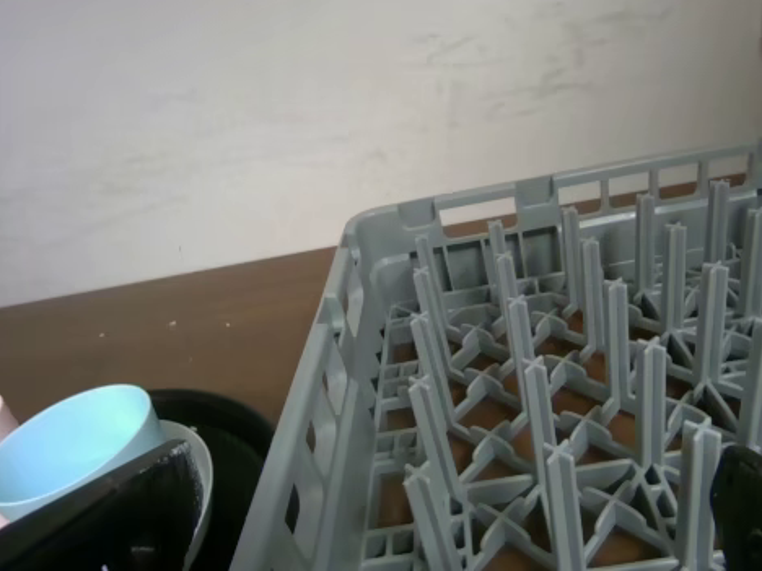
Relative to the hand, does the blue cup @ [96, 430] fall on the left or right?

Left.

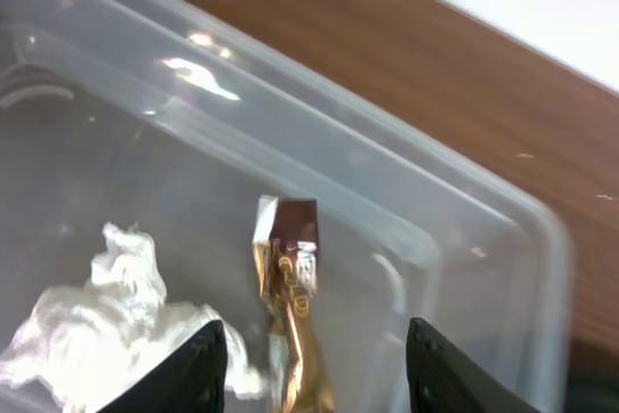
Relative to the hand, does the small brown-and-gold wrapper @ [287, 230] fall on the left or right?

Left.

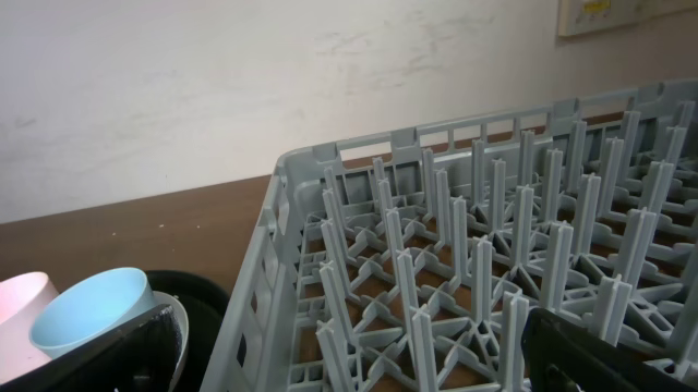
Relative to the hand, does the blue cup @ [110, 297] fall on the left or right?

Left.

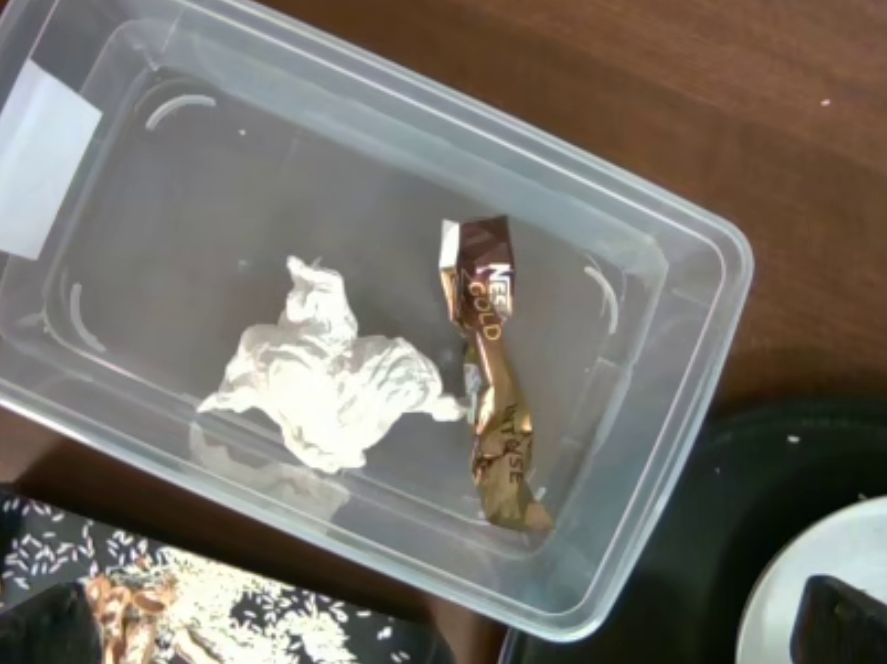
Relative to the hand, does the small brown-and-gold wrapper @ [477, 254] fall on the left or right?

Right.

